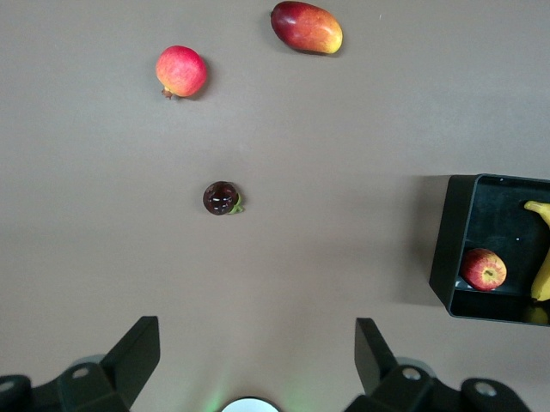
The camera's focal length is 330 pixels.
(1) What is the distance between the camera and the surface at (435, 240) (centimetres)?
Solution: 63.3
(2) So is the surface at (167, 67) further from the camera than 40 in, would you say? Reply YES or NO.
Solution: NO.
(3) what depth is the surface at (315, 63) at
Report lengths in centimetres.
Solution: 57.9
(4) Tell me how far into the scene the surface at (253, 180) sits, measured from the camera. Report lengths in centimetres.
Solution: 61.9
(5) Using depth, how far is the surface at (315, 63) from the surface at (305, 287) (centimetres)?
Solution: 41.4
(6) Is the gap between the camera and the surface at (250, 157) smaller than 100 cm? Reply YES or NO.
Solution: YES.
